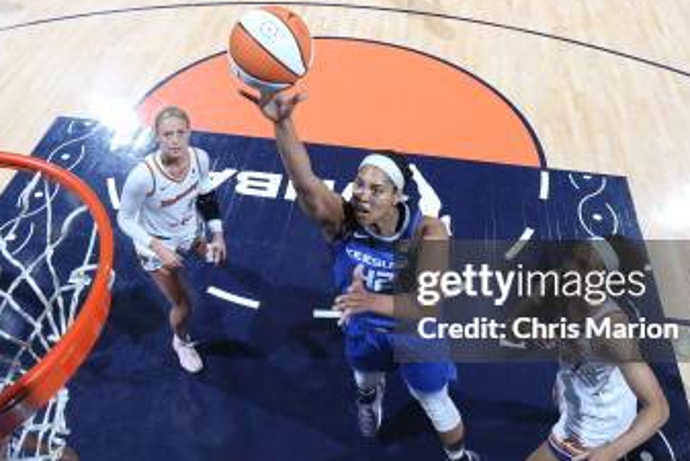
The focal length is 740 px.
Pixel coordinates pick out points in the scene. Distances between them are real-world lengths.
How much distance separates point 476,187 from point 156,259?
267 centimetres

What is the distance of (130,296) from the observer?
4.60 meters

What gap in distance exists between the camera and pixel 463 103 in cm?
626

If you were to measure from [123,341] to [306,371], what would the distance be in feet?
3.58

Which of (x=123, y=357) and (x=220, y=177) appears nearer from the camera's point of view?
(x=123, y=357)

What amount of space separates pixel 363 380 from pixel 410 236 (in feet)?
3.08

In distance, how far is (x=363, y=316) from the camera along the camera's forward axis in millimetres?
3321

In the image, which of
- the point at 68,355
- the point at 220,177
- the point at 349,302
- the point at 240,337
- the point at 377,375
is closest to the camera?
the point at 68,355

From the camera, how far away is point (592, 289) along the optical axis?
270cm

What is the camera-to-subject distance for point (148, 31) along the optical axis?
6.98m

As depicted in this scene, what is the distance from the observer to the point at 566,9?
302 inches

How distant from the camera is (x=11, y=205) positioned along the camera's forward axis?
507cm

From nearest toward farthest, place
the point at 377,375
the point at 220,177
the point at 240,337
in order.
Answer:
the point at 377,375, the point at 240,337, the point at 220,177

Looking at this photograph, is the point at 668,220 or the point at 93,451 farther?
the point at 668,220

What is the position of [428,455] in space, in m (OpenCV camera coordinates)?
(0.42, 1.14, 3.95)

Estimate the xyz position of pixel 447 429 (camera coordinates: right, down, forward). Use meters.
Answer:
(0.46, 0.90, 3.54)

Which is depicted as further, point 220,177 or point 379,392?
point 220,177

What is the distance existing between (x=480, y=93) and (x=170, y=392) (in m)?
3.73

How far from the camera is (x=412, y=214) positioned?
10.4ft

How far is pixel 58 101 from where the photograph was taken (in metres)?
6.06

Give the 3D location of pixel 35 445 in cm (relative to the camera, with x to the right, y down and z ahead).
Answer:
(-130, 90, 310)

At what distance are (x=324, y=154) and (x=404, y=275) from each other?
2.60 m

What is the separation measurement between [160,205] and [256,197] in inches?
65.2
